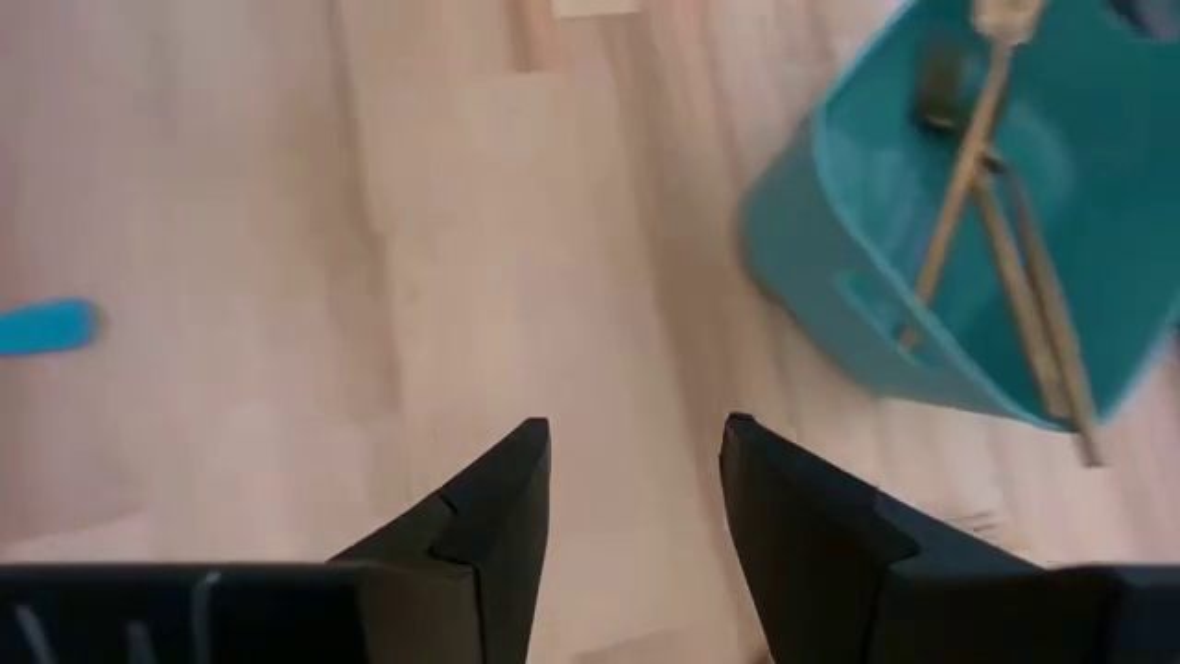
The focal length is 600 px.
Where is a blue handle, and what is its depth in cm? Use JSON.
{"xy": [50, 325], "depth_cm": 21.0}
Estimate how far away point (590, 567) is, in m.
0.233
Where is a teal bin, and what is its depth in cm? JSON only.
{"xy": [808, 220], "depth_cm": 20.3}
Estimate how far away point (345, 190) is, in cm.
24.0
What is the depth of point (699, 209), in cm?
26.9
